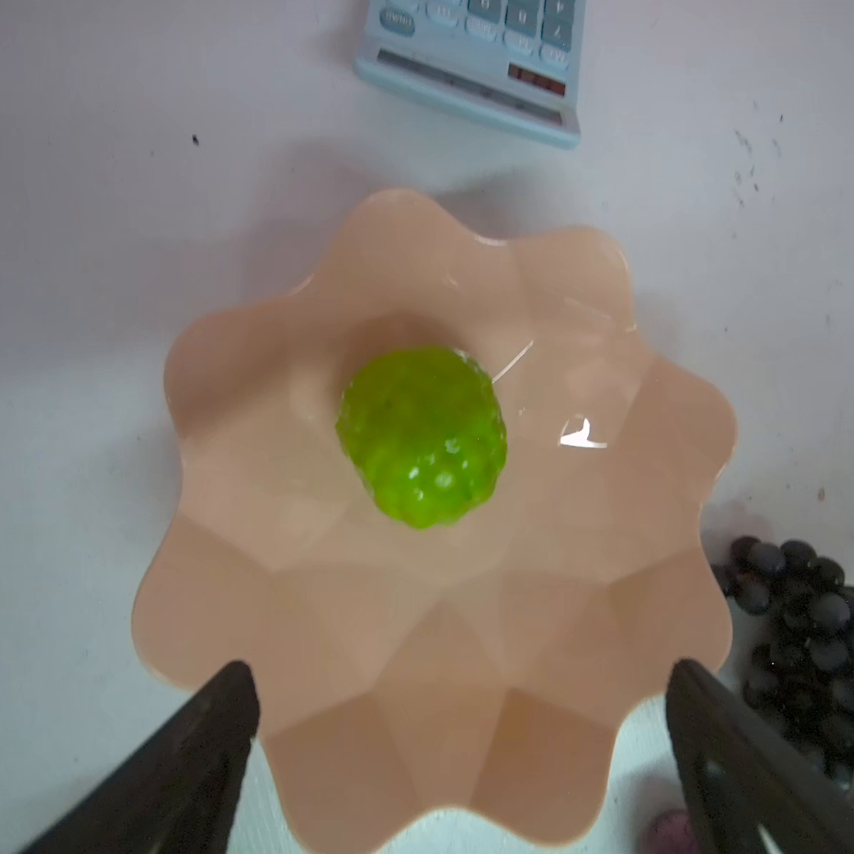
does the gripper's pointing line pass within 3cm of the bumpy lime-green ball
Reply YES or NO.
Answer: YES
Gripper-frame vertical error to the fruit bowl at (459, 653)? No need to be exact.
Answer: The gripper should go 12cm down.
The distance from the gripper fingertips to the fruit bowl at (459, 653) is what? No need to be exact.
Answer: I estimate 15cm.
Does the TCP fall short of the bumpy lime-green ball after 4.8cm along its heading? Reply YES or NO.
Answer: YES
